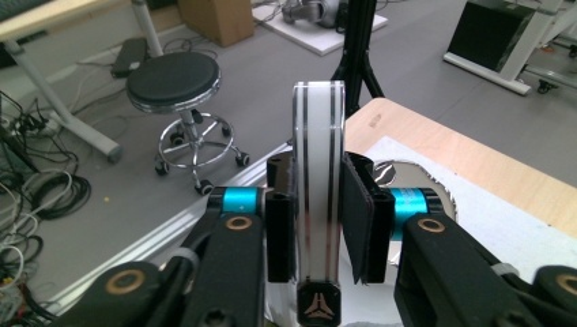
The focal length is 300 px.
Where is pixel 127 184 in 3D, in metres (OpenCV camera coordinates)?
(-0.687, 0.089, 1.252)

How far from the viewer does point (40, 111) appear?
1527 mm

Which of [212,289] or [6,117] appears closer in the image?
[212,289]

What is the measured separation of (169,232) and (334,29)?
1.761 meters

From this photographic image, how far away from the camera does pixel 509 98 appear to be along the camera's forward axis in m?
1.616

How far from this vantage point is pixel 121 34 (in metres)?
2.007

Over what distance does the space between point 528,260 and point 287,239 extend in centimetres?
41.6

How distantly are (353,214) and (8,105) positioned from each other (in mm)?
2120

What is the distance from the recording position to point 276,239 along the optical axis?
0.082 metres

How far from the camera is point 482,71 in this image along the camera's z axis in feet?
5.727

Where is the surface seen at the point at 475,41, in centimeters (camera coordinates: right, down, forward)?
(110.3, -72.0, 172.8)

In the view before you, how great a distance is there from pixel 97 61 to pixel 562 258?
93.26 inches

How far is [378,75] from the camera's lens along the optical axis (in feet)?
5.902

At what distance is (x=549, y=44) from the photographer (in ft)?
6.570

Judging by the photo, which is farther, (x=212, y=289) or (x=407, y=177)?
(x=407, y=177)

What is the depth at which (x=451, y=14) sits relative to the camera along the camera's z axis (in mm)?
2335

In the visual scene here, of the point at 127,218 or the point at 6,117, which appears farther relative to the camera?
the point at 6,117

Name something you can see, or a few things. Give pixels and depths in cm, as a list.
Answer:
- strap (317,184): 9.7 cm
